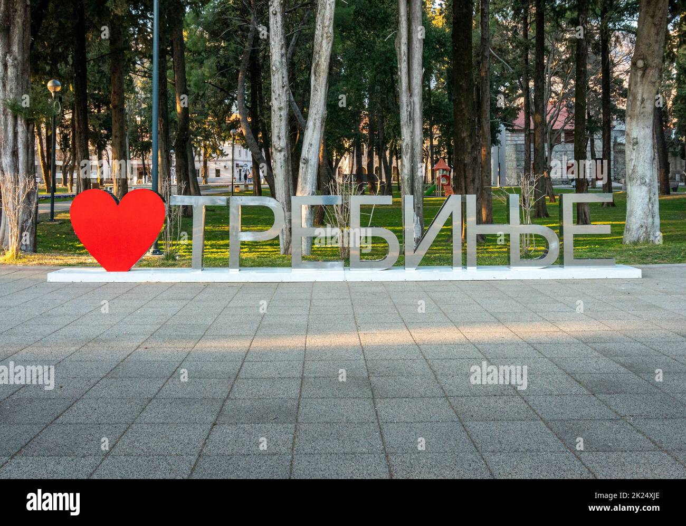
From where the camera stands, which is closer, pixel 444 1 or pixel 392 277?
pixel 392 277

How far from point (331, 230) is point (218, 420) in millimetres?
9187

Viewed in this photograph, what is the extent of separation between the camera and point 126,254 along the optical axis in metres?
12.9

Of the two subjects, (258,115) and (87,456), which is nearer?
(87,456)

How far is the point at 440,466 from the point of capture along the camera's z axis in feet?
15.3

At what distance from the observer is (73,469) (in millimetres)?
4633

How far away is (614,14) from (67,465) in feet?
86.7

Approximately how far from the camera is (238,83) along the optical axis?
26750 mm

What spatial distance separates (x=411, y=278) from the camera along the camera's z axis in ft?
42.6

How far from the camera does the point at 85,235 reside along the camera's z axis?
12.6 m

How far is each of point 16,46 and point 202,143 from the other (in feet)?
130

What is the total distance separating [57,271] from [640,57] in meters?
13.3

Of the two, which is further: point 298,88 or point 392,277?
point 298,88

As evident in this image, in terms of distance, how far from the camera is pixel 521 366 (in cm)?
714

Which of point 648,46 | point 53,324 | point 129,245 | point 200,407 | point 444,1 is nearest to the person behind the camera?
point 200,407

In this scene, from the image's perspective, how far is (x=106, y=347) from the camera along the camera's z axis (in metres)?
8.01

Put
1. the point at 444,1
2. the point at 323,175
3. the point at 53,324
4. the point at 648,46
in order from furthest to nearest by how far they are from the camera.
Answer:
the point at 444,1
the point at 323,175
the point at 648,46
the point at 53,324

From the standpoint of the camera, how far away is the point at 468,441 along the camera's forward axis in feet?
16.8

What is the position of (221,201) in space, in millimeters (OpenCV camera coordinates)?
(-2139, -1090, 13188)

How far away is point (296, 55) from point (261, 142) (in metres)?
6.55

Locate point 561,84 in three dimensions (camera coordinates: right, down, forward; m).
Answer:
(15.22, -12.41, 51.97)

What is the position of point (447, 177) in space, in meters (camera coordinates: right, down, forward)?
(7.34, -6.02, 52.56)
